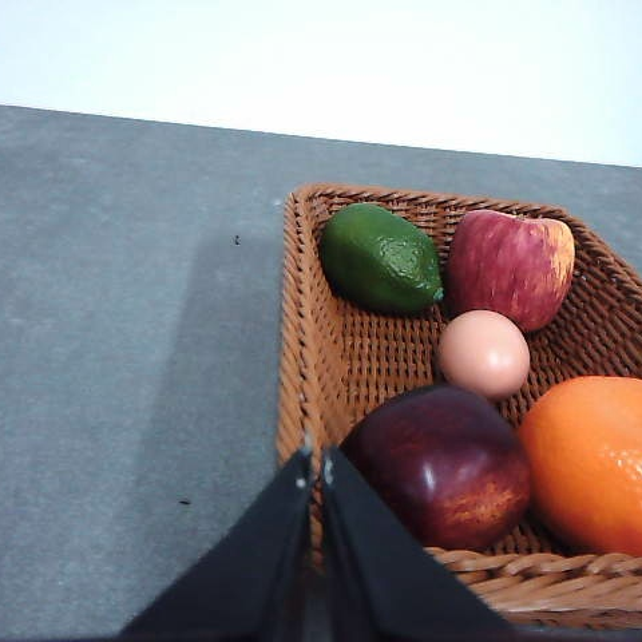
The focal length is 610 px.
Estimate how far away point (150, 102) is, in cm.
67.8
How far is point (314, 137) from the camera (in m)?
0.71
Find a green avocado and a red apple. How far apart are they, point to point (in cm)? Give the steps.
Green avocado: at (381, 258), depth ≈ 34.7 cm
Red apple: at (512, 265), depth ≈ 33.1 cm
Gap across the image ≈ 7.0 cm
Depth gap = 34.7 − 33.1 = 1.6 cm
Straight-line distance = √(gap across the image² + depth gap²) = √(7.0² + 1.6²) = 7.2 cm
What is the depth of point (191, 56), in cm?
65.4
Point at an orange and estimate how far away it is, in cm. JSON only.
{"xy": [629, 463], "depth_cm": 20.8}
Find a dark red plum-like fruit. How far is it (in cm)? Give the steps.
Location: (446, 463)
Edge pixels: (393, 399), (504, 533)
Apparent size = √((504 − 393)² + (533 − 399)²) = 174 px
Actual size ≈ 5.7 cm
Depth = focal length × actual size / apparent size = 610 × 5.7 / 174 = 20.0 cm
